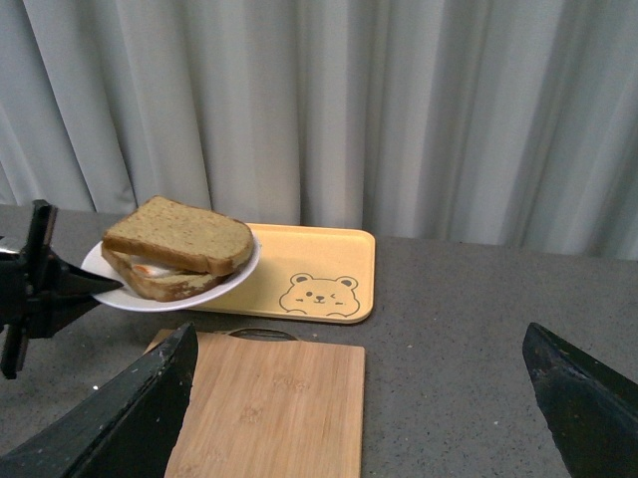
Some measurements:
Tell me the gap between the fingertips and the plate @ (234, 280). Measure in cm. Just the number.
Answer: 35.7
